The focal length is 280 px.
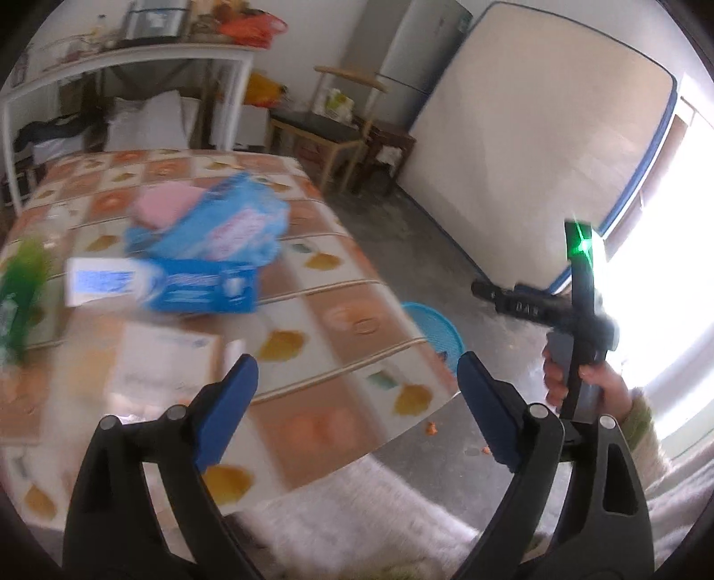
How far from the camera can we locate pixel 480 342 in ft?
3.525

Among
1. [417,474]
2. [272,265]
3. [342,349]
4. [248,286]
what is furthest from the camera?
[417,474]

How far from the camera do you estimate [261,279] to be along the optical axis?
11.63 inches

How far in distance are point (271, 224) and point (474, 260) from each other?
57.93 inches

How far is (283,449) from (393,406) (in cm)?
11.0

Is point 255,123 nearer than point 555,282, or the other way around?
point 555,282

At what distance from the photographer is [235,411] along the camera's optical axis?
0.282 feet

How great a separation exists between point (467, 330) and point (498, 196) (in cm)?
80.4

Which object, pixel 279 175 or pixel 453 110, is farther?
pixel 453 110

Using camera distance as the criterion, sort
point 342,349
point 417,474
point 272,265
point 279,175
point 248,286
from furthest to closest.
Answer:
1. point 417,474
2. point 279,175
3. point 272,265
4. point 342,349
5. point 248,286

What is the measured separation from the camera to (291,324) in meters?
0.267

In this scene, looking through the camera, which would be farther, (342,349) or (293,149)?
(293,149)

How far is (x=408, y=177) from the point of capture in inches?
73.37

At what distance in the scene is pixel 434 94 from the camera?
1.580m

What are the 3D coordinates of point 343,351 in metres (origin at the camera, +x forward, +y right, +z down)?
(0.265, -0.014, 0.067)

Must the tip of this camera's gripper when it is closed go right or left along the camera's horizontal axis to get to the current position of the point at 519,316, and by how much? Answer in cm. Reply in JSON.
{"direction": "right", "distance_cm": 14.7}

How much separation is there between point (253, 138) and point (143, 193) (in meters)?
1.560

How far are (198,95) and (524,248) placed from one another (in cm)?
205.5

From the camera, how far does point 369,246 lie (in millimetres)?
1282

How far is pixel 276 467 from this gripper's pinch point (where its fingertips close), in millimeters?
125

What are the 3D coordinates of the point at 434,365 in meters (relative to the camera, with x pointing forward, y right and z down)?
(0.294, 0.087, 0.093)

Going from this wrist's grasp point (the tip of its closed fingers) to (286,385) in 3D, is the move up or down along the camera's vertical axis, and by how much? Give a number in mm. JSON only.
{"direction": "down", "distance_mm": 53}

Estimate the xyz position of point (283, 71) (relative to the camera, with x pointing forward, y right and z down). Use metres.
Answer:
(1.670, -0.611, -1.729)

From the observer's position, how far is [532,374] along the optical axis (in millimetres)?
1044

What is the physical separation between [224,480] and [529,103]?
181.9 centimetres

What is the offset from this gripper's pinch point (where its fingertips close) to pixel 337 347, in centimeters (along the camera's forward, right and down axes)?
(13.6, -2.1, 2.9)

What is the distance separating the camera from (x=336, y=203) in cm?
146.4
